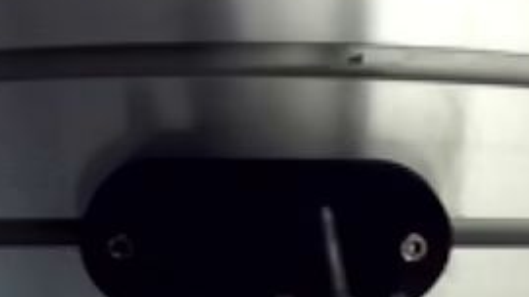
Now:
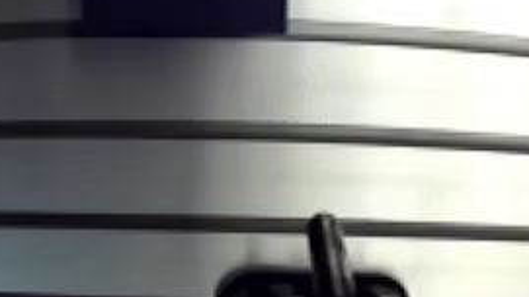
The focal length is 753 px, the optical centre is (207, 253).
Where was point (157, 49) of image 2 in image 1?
out of view
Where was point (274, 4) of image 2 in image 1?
out of view
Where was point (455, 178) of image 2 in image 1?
out of view
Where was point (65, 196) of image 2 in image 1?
out of view
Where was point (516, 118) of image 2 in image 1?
out of view
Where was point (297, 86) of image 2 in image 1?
out of view
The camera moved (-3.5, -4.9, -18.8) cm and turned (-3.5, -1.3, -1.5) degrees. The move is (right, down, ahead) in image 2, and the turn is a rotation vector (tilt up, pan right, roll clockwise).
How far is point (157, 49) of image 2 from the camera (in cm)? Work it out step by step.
Same point in image 1: out of view, so can't triangulate
Depth ≈ 33.7 cm
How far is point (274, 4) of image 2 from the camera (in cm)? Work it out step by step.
Same point in image 1: out of view, so can't triangulate
Depth ≈ 25.6 cm
